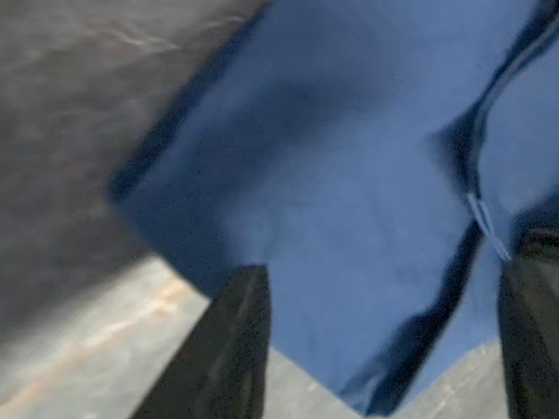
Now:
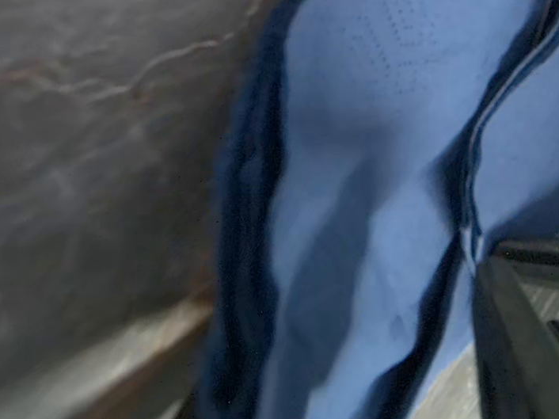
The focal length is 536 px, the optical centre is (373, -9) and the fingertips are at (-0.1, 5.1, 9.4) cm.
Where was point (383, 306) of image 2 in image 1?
[394, 253]
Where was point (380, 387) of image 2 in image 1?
[403, 336]
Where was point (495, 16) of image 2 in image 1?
[490, 11]
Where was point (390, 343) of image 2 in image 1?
[406, 289]
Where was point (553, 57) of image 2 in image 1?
[554, 50]
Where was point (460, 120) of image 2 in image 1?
[464, 102]
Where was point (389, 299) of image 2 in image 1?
[401, 248]
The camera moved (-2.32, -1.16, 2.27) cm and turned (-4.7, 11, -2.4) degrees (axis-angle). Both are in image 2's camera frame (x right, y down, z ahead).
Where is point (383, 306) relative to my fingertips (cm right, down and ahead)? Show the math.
Same point in image 1: (394, 253)
Lens distortion: small
Corrected for the turn = (394, 253) rotated by (4.7, -11, 2.4) degrees = (282, 202)
Shift in y = 202 - 306 = -104 px
Pixels from centre = 202 - (-9) = 211 px
Depth = (focal length * move down - pixels from centre * move ahead) / shift = (536 * (-1.16) - 211 * 2.27) / (-104) = (-621.76 - 478.97) / (-104) = -1100.73 / (-104) = 10.6 cm
Right of the camera ~ 0.2 cm
Down from the camera ~ 5.8 cm
Offset = (right, down, depth) - fingertips = (0.2, 5.8, 10.6) - (-0.1, 5.1, 9.4) = (0.3, 0.7, 1.2) cm
Between the fingers? maybe
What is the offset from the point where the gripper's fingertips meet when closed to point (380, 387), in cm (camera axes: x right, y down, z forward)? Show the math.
Same point in image 1: (403, 336)
Lens distortion: small
Corrected for the turn = (403, 336) rotated by (4.7, -11, 2.4) degrees = (287, 279)
Shift in y = 279 - 387 = -108 px
Pixels from centre = 279 - (-9) = 288 px
Depth = (focal length * move down - pixels from centre * move ahead) / shift = (536 * (-1.16) - 288 * 2.27) / (-108) = (-621.76 - 653.76) / (-108) = -1275.52 / (-108) = 11.8 cm
Right of the camera ~ 0.1 cm
Down from the camera ~ 8.1 cm
Offset = (right, down, depth) - fingertips = (0.1, 8.1, 11.8) - (-0.1, 5.1, 9.4) = (0.2, 3.0, 2.4) cm
Between the fingers? no
